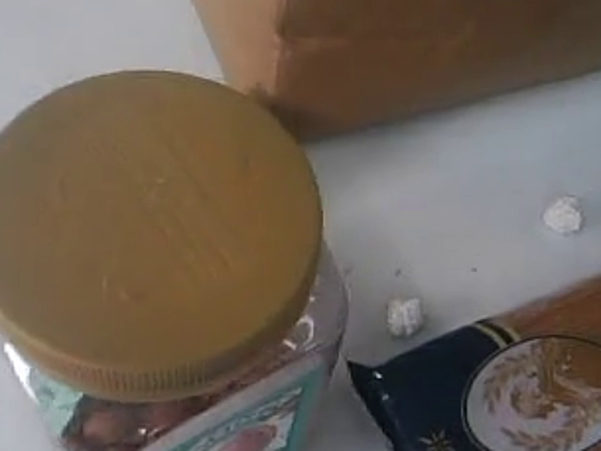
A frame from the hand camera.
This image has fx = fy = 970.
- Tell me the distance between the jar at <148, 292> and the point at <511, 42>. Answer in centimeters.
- roughly 24.9 cm
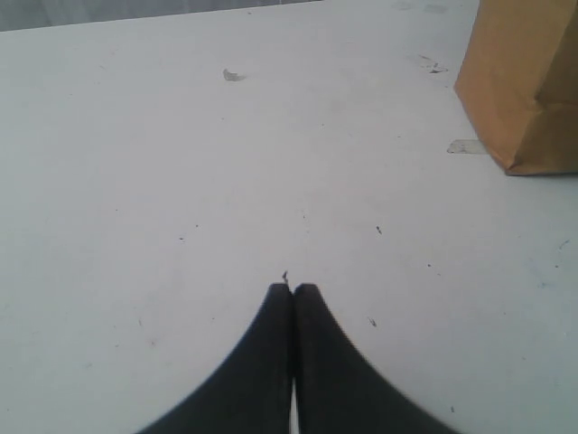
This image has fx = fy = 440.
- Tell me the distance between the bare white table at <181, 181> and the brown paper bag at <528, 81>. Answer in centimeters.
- roughly 27.2 cm
